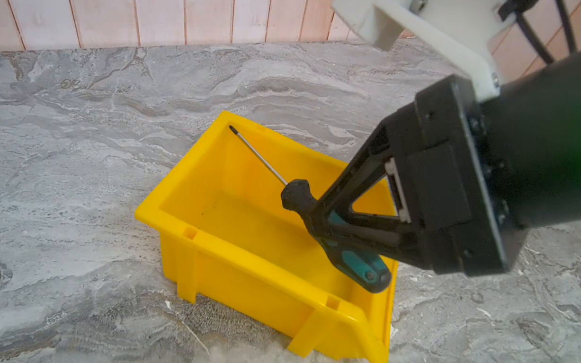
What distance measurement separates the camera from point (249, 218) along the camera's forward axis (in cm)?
29.1

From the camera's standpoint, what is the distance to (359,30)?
0.538 feet

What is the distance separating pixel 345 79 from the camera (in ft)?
1.731

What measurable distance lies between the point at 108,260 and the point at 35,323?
5.9cm

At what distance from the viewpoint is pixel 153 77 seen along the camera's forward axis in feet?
1.334

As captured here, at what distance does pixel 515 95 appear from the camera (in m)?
0.127

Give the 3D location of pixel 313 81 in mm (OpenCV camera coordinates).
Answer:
(32, -134, 500)

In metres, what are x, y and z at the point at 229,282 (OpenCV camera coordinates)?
(-0.042, 0.064, 0.205)

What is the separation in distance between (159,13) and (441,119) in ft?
1.577

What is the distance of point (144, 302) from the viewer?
8.60 inches

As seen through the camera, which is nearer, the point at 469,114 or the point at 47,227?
the point at 469,114

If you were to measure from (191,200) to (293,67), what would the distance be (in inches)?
13.09

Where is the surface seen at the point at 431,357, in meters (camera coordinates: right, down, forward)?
(0.113, 0.133, 0.248)

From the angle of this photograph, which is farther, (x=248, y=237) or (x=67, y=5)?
(x=67, y=5)

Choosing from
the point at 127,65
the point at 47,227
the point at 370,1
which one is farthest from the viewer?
the point at 127,65

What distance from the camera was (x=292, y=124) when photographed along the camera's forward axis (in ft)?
1.359

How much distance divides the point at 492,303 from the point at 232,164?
10.72 inches

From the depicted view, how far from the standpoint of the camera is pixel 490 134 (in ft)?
0.418

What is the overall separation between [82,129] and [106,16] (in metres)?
0.203

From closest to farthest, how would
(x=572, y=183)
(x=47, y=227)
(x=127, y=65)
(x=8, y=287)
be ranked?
(x=572, y=183) → (x=8, y=287) → (x=47, y=227) → (x=127, y=65)

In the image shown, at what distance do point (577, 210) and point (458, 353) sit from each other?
19.1 centimetres

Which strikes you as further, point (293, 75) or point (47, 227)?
point (293, 75)

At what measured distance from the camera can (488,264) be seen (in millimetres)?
109
